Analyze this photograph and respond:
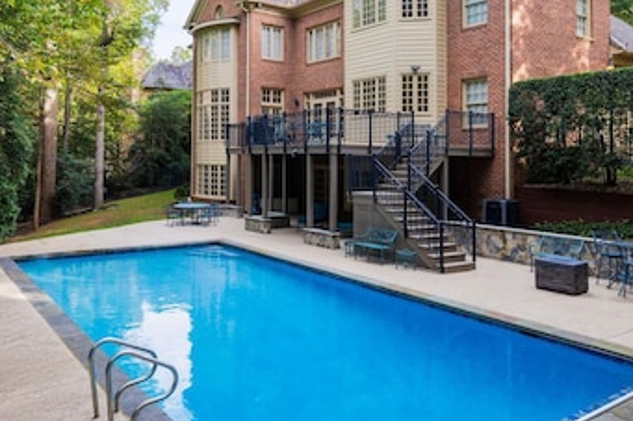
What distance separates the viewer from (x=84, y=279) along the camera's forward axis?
11.8m

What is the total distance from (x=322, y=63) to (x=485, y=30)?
22.7 feet

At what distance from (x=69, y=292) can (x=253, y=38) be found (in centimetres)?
1322

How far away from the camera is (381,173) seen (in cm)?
1381

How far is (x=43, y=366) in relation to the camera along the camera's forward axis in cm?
615

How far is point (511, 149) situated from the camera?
14.5 meters

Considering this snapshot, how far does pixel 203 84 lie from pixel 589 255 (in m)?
17.3

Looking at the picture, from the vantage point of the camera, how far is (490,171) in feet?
49.1

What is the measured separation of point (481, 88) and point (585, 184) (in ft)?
13.3

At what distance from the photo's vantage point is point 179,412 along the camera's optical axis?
234 inches

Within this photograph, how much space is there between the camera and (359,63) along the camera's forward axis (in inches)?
677

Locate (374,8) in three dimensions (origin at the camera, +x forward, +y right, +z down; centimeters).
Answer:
(1664, 188, -666)

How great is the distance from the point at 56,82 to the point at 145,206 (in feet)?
60.4

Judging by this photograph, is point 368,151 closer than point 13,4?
No

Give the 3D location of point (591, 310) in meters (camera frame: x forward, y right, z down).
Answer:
(8.39, 4.31, 1.53)

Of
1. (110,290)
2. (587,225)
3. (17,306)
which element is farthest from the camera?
(587,225)

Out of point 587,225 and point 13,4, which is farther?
point 587,225

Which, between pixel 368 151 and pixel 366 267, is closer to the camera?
pixel 366 267

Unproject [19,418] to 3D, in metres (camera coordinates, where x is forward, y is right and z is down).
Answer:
(4.93, -2.67, 1.84)

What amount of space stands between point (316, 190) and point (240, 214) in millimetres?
3141

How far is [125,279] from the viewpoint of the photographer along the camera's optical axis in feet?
38.8

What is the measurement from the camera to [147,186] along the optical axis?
95.9 feet

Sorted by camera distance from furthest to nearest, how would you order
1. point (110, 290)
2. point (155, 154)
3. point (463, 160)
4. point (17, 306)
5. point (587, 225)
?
point (155, 154), point (463, 160), point (587, 225), point (110, 290), point (17, 306)
